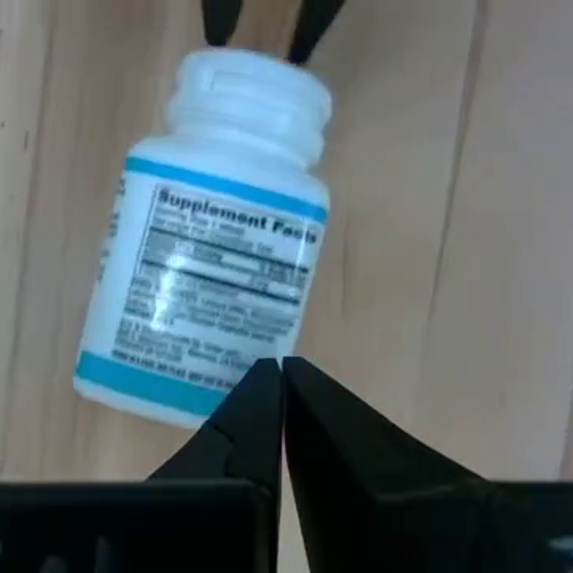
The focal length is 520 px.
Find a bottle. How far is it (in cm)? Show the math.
Position in the image: (220, 209)
Endpoints: (169, 423), (259, 55)
Apparent size = sqrt((259 - 169)^2 + (423 - 55)^2) = 379 px
Physical size ≈ 8.1 cm
Distance from the camera = focal length * physical size / apparent size = 520 * 8.1 / 379 = 11.1 cm
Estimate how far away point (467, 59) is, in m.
0.147
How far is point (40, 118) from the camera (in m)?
0.154
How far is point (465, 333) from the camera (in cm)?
14.9
